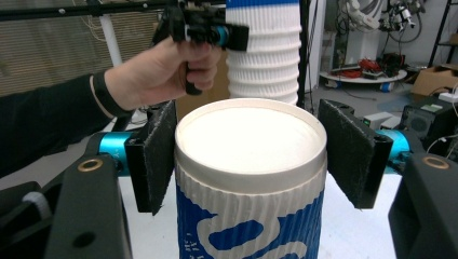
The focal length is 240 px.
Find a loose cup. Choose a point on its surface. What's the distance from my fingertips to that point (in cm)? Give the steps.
Where the fingertips would meet: pixel (247, 142), depth: about 11.2 cm
Loose cup: pixel (251, 178), depth: about 7.3 cm
Forward = object depth - fingertip depth = 7.3 - 11.2 = -3.9 cm
Right of the fingertips: about -0.2 cm
Down from the fingertips: about 0.9 cm
Total distance = sqrt(forward^2 + right^2 + down^2) = sqrt((-3.9)^2 + (-0.2)^2 + 0.9^2) = 4.0 cm
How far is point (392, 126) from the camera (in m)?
1.604
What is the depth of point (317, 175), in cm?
8.2
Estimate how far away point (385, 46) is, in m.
3.132
